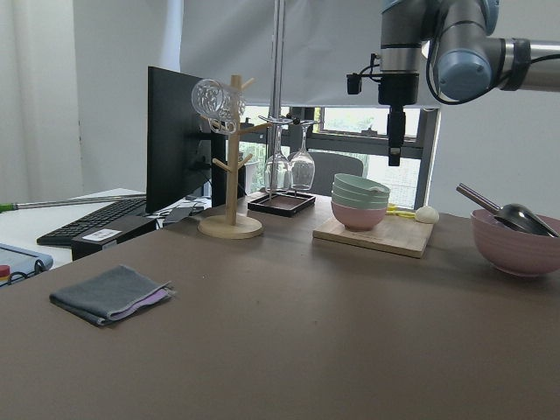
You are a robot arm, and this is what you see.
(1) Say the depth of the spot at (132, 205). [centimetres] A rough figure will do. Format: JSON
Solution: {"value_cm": 136}
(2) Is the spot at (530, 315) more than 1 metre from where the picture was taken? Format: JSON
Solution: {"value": false}
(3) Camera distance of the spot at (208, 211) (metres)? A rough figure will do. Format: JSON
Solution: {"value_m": 1.07}
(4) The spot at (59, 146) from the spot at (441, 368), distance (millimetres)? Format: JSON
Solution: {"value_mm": 2457}
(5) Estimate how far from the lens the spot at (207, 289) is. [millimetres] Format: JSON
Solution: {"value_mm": 638}
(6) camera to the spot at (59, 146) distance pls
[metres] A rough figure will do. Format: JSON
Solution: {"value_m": 2.36}
